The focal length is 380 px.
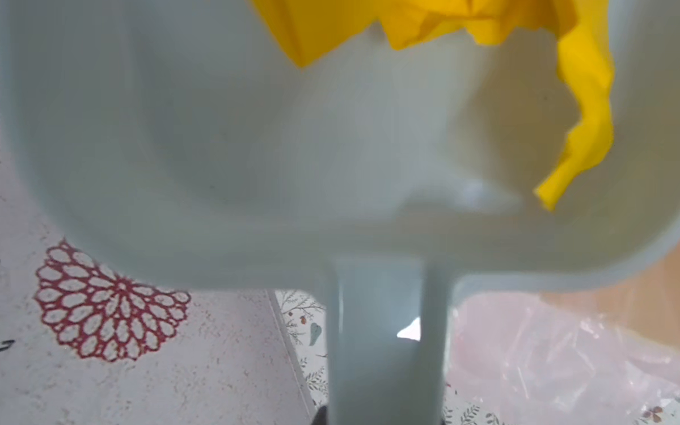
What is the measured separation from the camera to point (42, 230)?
48.3 cm

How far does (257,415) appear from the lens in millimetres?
555

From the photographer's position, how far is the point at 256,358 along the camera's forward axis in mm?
594

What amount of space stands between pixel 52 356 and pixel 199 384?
164 mm

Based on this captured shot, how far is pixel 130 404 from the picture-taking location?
0.46m

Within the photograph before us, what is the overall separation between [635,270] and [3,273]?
55.1 cm

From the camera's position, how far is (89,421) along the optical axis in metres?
0.43

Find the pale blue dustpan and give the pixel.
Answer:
[277,137]

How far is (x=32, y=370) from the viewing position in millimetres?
416

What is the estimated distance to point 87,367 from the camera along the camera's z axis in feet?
1.47

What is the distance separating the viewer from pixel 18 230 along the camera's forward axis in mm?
465

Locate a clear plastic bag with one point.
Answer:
[630, 361]

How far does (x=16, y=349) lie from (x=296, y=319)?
29.4 cm

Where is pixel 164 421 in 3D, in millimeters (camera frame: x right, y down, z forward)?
(-204, 231, 476)

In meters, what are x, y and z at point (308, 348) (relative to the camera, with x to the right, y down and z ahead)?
(-0.042, 0.176, 0.540)
